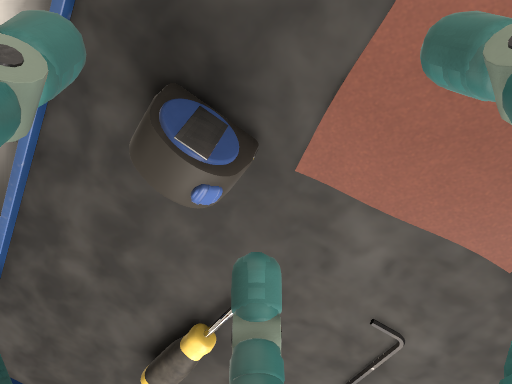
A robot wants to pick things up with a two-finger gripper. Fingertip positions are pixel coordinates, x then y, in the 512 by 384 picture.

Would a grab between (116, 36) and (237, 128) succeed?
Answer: No

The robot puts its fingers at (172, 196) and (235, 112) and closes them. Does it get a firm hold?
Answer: Yes

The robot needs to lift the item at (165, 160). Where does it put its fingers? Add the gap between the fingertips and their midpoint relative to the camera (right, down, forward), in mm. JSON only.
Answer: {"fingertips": [[135, 109], [241, 187]], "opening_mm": 80, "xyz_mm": [-41, -26, 287]}

